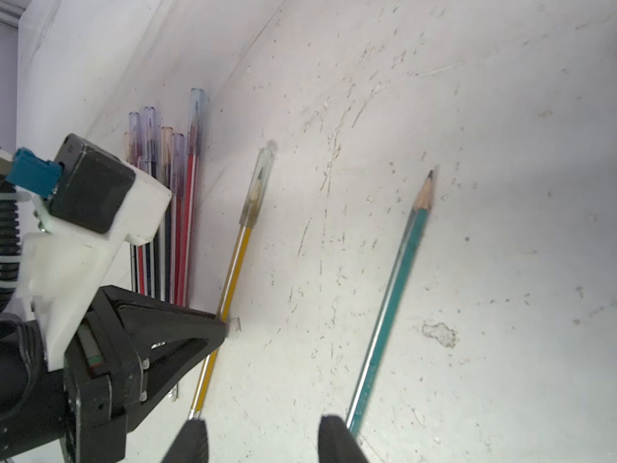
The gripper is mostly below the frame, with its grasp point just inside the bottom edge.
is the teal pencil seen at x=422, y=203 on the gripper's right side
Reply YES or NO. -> YES.
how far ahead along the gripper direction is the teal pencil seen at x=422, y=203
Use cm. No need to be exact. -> ~9 centimetres.
